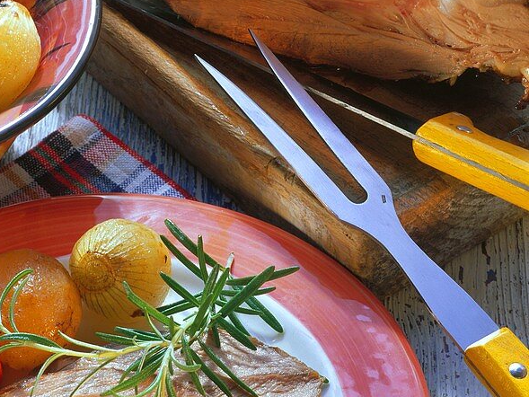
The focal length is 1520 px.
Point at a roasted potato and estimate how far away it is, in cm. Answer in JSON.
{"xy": [33, 301], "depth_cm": 62.7}
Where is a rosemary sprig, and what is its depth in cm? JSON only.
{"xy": [160, 339], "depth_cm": 60.5}
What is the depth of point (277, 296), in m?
0.658
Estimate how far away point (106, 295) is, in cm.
64.4
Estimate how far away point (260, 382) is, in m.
0.616
